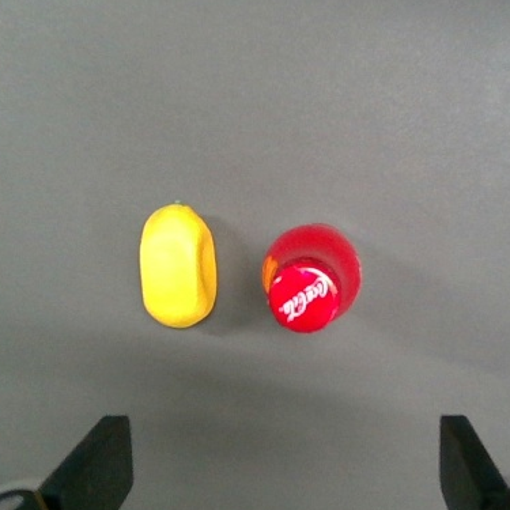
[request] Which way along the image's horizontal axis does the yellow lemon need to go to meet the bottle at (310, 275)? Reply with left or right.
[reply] right
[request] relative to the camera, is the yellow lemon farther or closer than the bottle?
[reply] farther
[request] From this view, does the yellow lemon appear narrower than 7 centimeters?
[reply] yes
